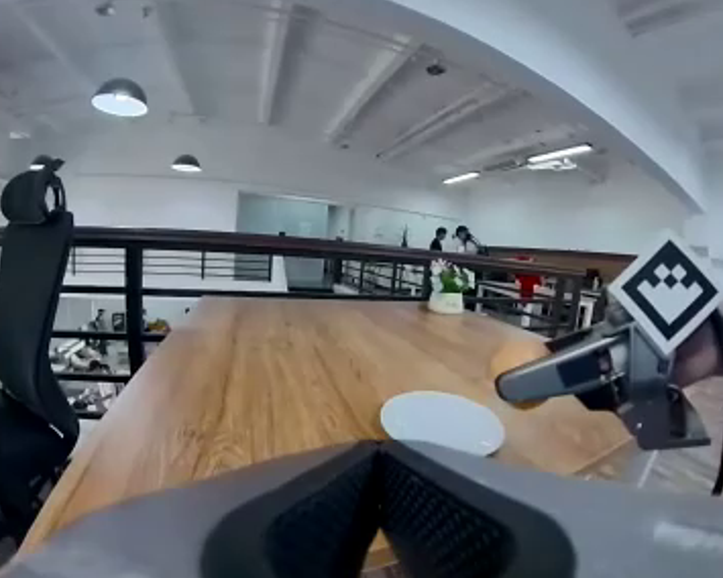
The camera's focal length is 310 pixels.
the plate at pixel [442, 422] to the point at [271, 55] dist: 4.66 m
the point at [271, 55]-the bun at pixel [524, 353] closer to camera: The bun at pixel [524, 353]
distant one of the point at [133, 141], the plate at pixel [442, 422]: The point at [133, 141]
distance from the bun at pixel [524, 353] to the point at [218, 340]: 0.56 m
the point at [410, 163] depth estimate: 6.13 m
